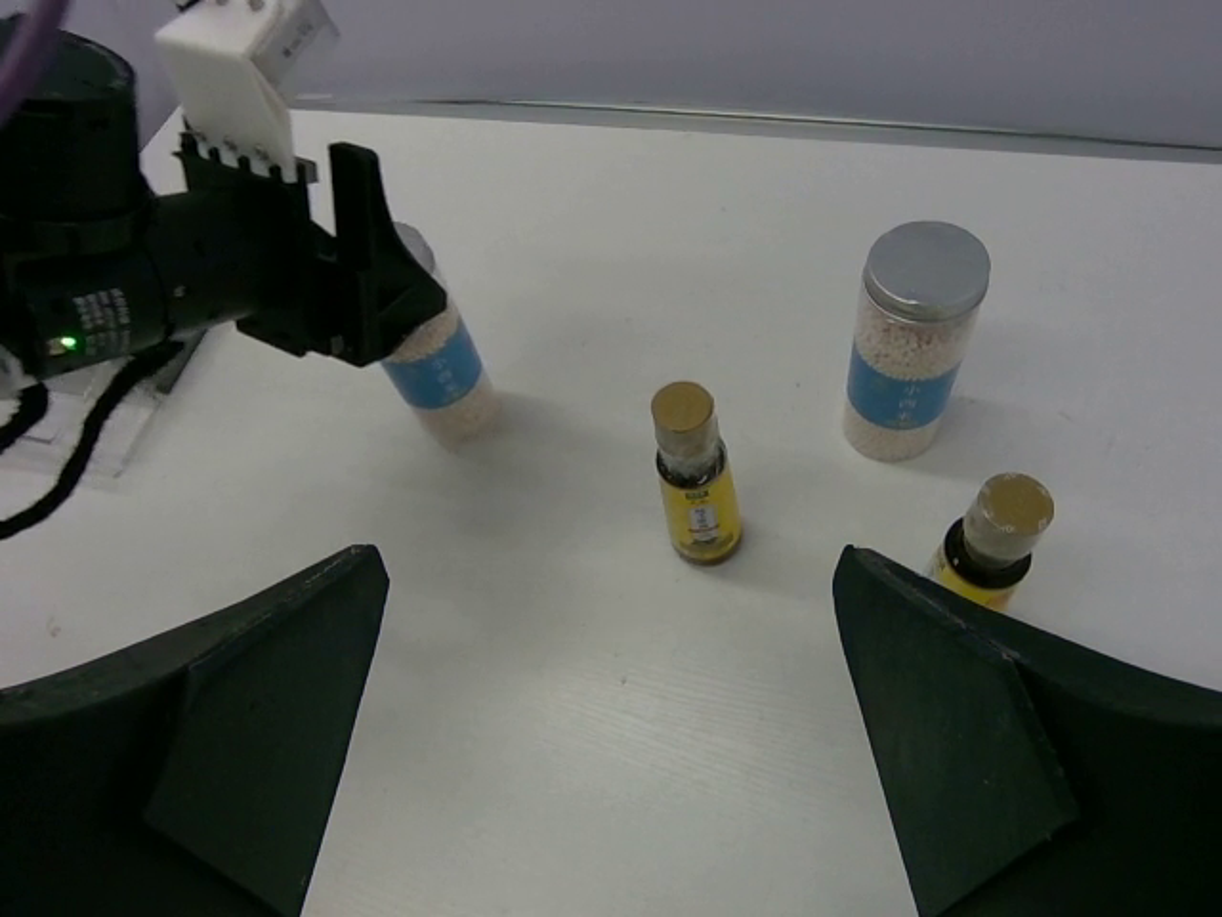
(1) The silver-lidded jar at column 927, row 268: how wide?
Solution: 56 mm.
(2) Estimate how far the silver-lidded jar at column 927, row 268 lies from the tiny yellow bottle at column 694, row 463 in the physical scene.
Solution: 147 mm.
